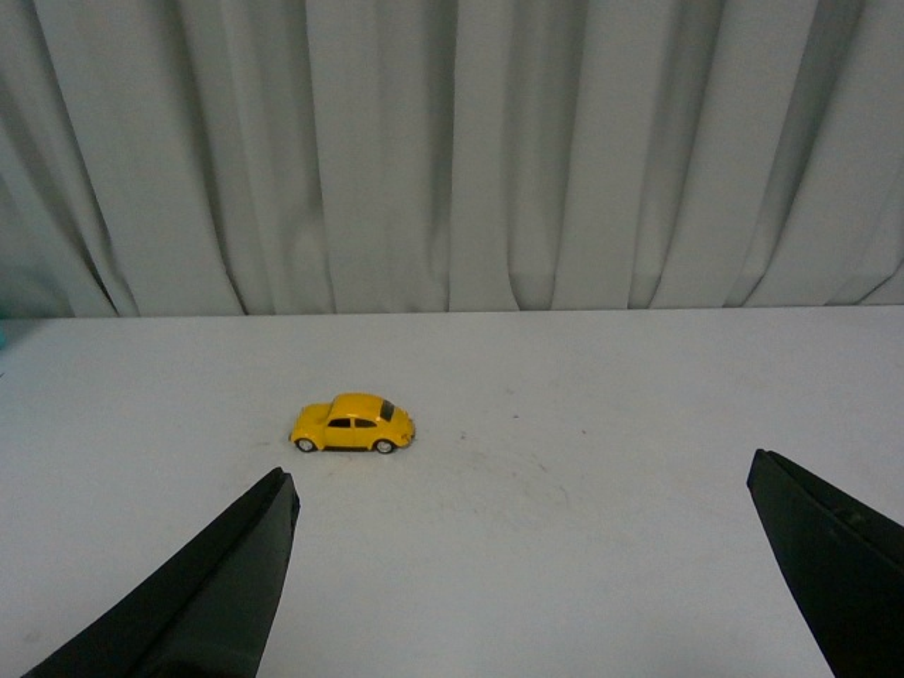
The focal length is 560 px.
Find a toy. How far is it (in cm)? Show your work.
Position in the image: (359, 420)
Endpoints: (296, 422), (413, 424)
Size in the image = sqrt((413 - 296)^2 + (424 - 422)^2) = 117 px
Actual size ≈ 10.4 cm
Depth = focal length * actual size / size in the image = 560 * 10.4 / 117 = 49.8 cm
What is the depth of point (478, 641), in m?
0.351
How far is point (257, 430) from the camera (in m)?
0.532
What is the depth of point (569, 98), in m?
0.557
